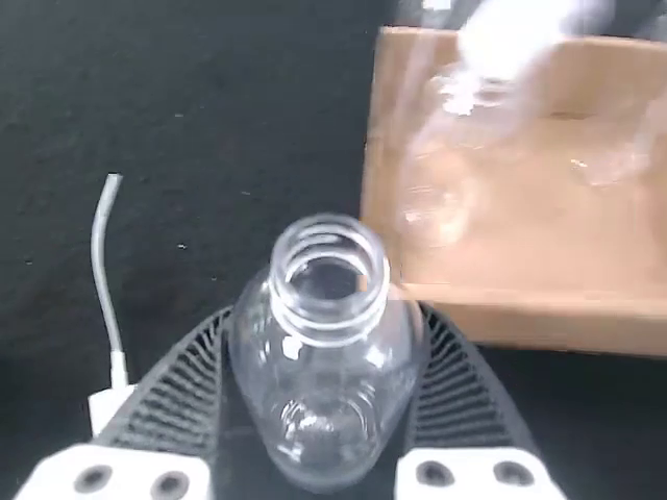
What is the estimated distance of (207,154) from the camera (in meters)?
0.267

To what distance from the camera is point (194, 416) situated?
0.093 metres

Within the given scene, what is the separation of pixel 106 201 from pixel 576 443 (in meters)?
0.252

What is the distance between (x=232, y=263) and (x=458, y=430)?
0.549 ft

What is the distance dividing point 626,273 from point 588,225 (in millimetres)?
29

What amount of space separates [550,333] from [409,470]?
134 millimetres

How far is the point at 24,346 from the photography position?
0.223 m

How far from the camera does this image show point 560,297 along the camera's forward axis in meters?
0.171

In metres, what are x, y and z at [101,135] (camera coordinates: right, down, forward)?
(-0.131, -0.063, 0.276)

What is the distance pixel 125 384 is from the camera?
0.209 meters

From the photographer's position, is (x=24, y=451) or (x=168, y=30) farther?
(x=168, y=30)

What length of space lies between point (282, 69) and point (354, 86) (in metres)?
0.047

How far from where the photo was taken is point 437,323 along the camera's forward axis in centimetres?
11.7

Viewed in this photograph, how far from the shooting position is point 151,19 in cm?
31.8

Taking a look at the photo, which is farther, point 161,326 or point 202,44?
point 202,44

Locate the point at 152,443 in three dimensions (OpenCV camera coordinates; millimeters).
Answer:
(-31, 36, 85)

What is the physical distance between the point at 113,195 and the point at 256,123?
0.089m

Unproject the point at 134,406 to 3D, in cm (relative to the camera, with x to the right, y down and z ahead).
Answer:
(-3.7, 3.1, 9.1)

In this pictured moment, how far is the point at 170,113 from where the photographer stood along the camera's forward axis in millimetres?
281

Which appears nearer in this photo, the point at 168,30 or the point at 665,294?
the point at 665,294

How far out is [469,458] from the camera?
78 millimetres
